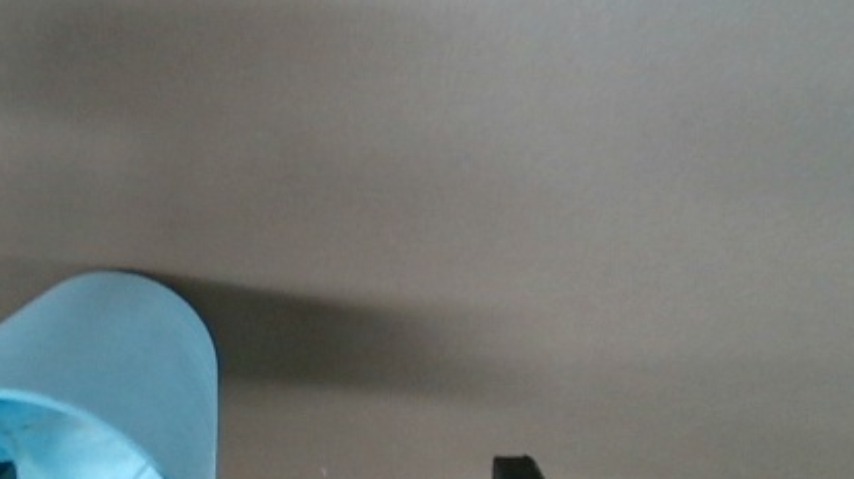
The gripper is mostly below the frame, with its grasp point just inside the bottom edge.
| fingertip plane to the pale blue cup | 0.7 centimeters. |
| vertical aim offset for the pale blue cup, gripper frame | Up by 2.3 centimeters. |
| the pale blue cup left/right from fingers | Left by 3.1 centimeters. |
